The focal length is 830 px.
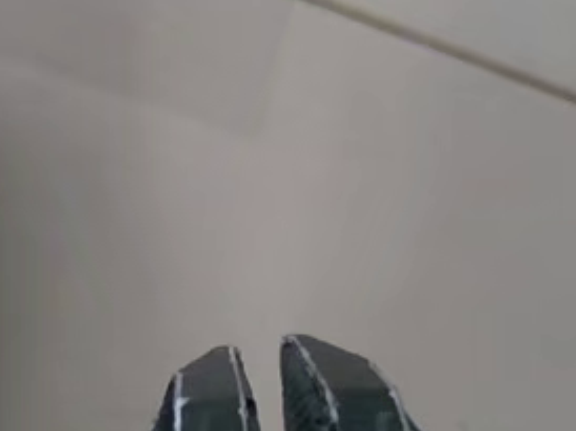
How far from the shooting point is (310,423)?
0.259ft

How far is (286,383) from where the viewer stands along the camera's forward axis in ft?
0.32

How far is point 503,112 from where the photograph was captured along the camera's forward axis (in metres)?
0.16

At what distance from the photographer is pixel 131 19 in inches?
5.60

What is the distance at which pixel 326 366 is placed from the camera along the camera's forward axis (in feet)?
0.28

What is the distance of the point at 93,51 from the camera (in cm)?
13.8

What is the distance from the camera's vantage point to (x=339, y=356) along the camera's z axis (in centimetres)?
8.9

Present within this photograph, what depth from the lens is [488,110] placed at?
0.527ft

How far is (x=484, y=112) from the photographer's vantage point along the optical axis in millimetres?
160
